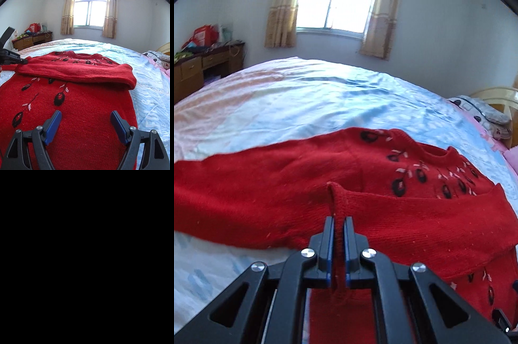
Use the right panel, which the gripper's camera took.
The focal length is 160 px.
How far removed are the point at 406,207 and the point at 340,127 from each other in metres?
0.173

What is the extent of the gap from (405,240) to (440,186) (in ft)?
0.456

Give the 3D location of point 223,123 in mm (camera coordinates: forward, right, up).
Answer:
(233, -229, 97)

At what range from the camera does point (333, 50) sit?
1.542 m

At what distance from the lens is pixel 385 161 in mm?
220

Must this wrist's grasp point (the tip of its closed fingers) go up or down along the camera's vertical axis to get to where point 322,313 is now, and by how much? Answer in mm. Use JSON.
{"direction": "down", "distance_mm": 62}

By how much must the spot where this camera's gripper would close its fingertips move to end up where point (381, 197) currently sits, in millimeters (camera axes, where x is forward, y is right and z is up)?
(25, 41, 17)

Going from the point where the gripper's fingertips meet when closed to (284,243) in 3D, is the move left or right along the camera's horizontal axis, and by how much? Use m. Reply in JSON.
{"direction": "left", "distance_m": 0.045}

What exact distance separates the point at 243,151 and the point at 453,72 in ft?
8.003

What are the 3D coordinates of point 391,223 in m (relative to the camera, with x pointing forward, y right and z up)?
(0.140, 0.042, -0.047)

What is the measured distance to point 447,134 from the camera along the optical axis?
0.403 metres

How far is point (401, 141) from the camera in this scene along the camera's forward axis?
0.268 meters

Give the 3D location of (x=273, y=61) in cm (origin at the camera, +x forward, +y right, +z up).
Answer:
(85.9, -48.8, 78.7)

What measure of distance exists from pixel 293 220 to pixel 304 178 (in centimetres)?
5.3

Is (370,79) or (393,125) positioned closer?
(393,125)

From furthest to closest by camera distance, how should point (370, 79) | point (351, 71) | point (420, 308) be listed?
point (351, 71) → point (370, 79) → point (420, 308)

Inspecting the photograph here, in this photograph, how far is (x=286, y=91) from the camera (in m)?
0.382

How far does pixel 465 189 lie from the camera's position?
0.746 feet

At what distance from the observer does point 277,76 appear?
18.83 inches

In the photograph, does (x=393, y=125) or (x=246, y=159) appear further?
(x=393, y=125)

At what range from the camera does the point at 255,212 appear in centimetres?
13.1

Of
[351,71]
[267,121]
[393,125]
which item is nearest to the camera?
[267,121]

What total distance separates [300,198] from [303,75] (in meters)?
0.563

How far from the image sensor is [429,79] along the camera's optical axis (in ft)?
5.389

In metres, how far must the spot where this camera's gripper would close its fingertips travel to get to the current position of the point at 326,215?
0.018

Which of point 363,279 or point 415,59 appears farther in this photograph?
point 415,59

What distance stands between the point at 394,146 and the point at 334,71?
631 millimetres
